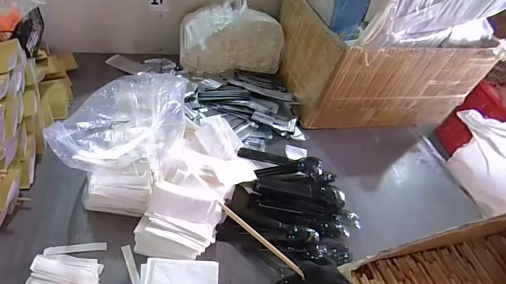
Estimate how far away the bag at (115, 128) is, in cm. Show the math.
Opposite edges: (43, 132), (185, 126)
Physical size ≈ 23.7 cm
Size in pixels = √((185 - 43)² + (132 - 126)²) = 142 px
Focal length ≈ 300 px
Depth = focal length · physical size / size in pixels = 300 · 23.7 / 142 = 50.1 cm
